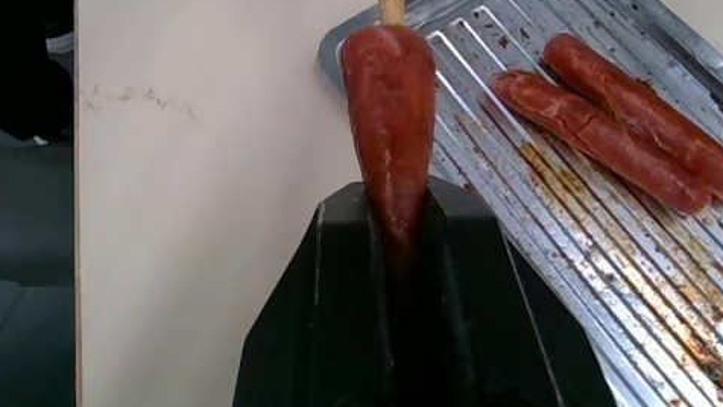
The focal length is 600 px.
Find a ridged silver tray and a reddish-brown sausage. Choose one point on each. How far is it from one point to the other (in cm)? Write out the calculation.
Ridged silver tray: pixel (719, 315), depth ≈ 21.1 cm
Reddish-brown sausage: pixel (389, 63), depth ≈ 9.3 cm
Gap in the image plane ≈ 14.2 cm
Depth gap = 21.1 - 9.3 = 11.8 cm
Total distance = √(gap in the image plane² + depth gap²) = √(14.2² + 11.8²) = 18.5 cm
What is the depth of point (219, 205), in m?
0.234
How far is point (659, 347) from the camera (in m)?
0.207
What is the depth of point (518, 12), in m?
0.262
